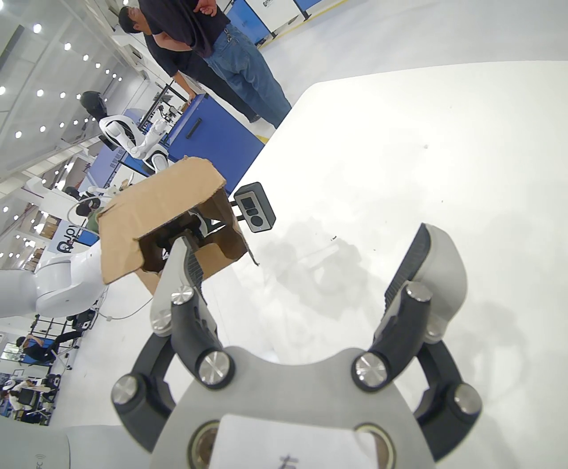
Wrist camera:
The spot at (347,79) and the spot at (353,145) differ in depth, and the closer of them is the spot at (353,145).
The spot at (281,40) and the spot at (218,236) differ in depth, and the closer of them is the spot at (218,236).
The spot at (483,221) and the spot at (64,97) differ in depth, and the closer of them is the spot at (483,221).
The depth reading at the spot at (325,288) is 33.9 centimeters.
